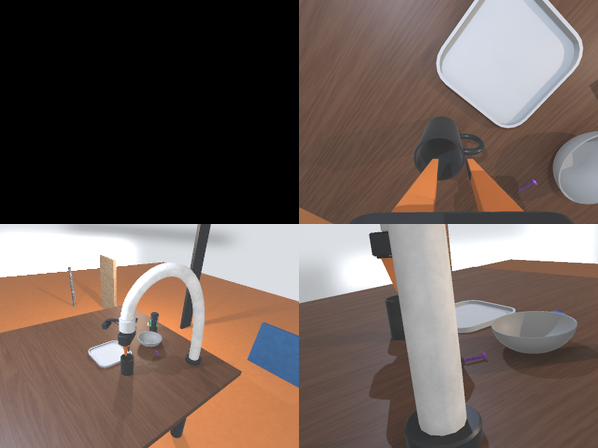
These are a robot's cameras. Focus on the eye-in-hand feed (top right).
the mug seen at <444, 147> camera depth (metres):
0.248
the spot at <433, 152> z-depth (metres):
0.227
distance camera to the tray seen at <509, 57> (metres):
0.213
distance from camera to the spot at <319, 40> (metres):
0.204
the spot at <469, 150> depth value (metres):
0.174
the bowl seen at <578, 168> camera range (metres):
0.269
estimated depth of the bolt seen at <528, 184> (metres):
0.274
